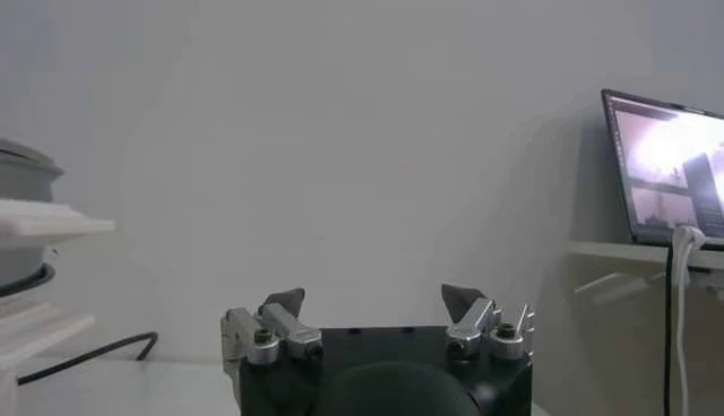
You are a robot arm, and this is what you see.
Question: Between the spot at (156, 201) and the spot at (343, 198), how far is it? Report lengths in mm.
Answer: about 262 mm

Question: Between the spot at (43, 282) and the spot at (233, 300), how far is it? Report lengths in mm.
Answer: about 298 mm

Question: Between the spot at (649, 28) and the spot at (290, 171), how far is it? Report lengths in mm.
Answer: about 698 mm

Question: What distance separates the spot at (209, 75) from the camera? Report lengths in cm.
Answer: about 53.1 cm

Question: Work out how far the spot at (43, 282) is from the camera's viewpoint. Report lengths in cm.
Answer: about 24.0 cm

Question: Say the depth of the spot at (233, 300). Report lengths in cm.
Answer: about 52.6 cm

